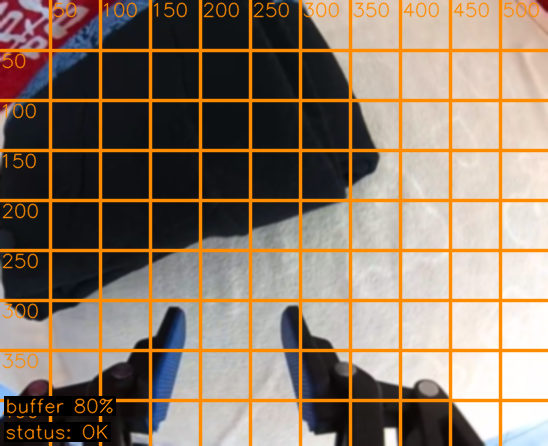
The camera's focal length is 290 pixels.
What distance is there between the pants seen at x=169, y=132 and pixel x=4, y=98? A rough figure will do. 44 centimeters
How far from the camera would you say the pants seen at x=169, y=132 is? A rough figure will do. 12 centimeters
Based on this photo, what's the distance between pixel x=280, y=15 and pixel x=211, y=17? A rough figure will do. 4 centimeters
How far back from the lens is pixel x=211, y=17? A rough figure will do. 12 centimeters
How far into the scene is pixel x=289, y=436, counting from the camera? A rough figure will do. 16 centimeters
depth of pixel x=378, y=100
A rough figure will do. 16 centimeters
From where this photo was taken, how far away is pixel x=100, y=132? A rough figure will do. 13 centimeters
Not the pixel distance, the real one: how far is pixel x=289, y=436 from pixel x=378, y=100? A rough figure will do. 22 centimeters
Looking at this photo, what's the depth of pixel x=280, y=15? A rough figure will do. 13 centimeters
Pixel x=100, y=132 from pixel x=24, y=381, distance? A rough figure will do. 40 centimeters
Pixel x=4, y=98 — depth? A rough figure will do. 28 centimeters
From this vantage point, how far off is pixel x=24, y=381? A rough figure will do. 25 centimeters
